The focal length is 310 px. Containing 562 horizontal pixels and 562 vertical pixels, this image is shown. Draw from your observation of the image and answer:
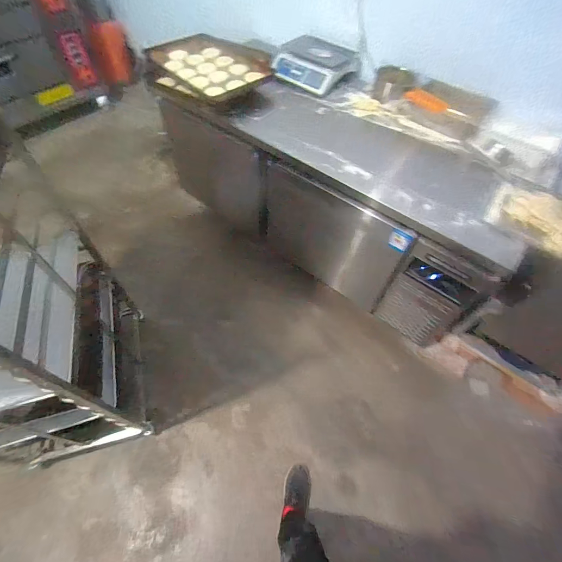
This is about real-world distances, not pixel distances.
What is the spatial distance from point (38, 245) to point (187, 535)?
118.1 centimetres

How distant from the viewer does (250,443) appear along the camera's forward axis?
4.574 feet

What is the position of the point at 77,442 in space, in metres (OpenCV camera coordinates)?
(-0.844, 0.671, 1.287)

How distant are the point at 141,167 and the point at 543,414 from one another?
281.0 centimetres

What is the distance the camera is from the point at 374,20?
5.078ft

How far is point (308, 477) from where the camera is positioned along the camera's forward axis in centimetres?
127.9

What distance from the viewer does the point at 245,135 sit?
4.658ft

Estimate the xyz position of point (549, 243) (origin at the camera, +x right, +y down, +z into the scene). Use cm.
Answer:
(90.5, -12.7, 104.5)

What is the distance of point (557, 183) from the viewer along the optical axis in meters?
1.346

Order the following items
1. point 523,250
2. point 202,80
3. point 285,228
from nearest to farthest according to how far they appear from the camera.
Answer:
point 523,250 → point 202,80 → point 285,228

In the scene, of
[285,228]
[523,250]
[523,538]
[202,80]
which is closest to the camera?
[523,250]

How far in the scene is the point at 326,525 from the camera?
1241 millimetres

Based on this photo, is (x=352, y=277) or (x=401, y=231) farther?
(x=352, y=277)

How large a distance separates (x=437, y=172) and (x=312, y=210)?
64.7 centimetres

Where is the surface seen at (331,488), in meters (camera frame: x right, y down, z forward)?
(0.212, 0.879, 1.311)

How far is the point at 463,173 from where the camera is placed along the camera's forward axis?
4.526ft

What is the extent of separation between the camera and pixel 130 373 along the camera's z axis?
1429 millimetres

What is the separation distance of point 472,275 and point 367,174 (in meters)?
0.519

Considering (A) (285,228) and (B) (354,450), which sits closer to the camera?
(B) (354,450)

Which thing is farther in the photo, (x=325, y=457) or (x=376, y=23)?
(x=376, y=23)

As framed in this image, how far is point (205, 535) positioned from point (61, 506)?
0.589 metres

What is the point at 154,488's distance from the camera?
50.20 inches

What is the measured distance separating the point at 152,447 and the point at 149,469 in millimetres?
83
